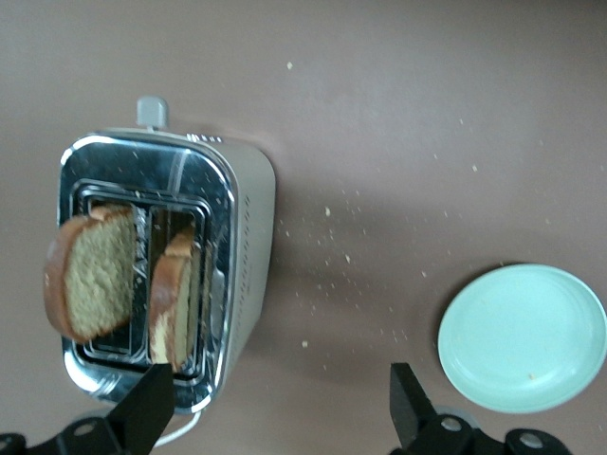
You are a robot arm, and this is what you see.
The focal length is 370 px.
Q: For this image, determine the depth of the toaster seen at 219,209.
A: 28.2 centimetres
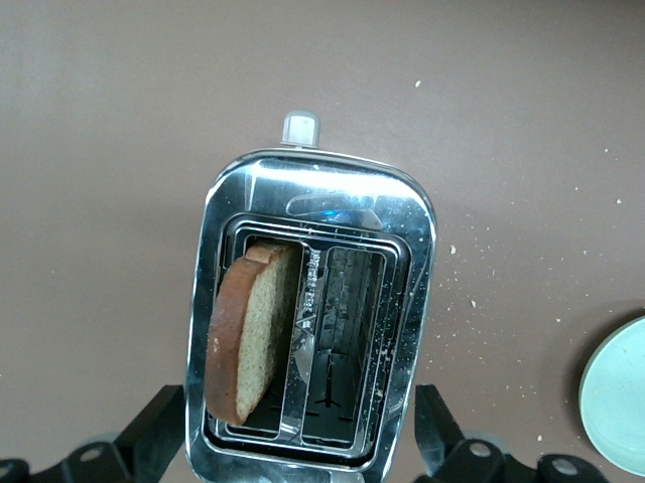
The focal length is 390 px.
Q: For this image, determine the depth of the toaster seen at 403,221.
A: 23.7 centimetres
